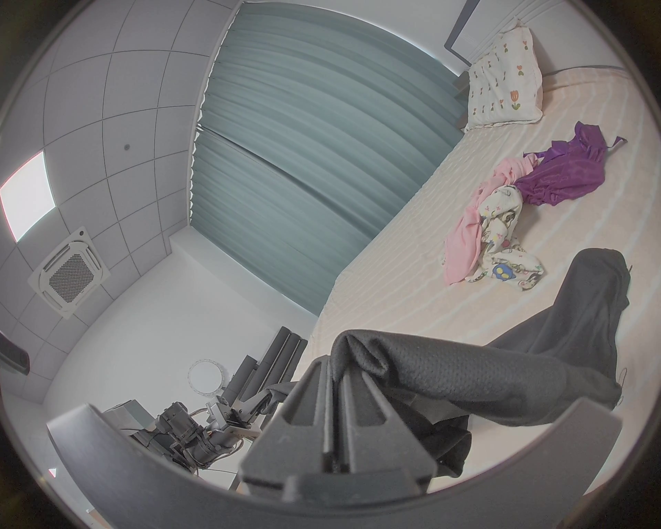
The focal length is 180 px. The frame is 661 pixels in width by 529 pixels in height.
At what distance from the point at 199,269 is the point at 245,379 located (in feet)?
5.938

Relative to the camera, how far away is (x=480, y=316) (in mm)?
279

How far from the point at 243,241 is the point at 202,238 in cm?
96.7

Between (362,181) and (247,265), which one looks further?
(247,265)

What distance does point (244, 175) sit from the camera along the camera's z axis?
182.5 centimetres

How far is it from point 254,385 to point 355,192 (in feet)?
8.309

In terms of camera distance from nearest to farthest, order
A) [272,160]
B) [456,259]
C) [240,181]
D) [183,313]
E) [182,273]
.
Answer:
[456,259], [272,160], [240,181], [183,313], [182,273]

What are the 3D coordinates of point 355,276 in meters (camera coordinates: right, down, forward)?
(0.185, 0.080, 1.269)

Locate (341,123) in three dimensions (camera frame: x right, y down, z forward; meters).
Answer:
(0.096, -1.190, 1.268)

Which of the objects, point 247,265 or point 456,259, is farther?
point 247,265

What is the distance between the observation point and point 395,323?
527mm

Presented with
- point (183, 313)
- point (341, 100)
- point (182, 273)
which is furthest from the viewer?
point (182, 273)

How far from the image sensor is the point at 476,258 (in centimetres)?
31.3

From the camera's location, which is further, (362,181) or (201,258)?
(201,258)

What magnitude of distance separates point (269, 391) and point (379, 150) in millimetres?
1668

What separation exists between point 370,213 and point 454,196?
1.092 metres

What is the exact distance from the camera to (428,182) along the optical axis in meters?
1.015

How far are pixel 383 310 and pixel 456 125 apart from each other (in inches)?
60.86

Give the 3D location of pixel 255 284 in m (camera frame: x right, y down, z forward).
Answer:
(-1.188, 0.312, 2.735)

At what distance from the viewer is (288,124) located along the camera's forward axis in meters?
1.371

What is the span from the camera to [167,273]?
2326mm

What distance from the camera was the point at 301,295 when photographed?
2.751 m

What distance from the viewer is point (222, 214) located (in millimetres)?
2272
